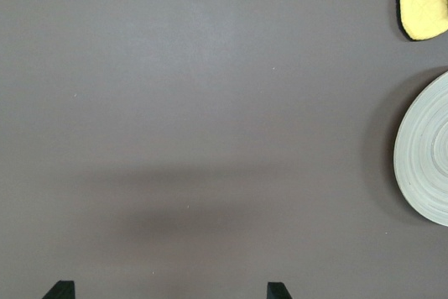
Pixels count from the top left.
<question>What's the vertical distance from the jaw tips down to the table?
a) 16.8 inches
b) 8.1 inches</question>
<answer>a</answer>
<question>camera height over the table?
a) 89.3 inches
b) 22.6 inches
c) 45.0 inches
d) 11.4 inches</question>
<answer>b</answer>
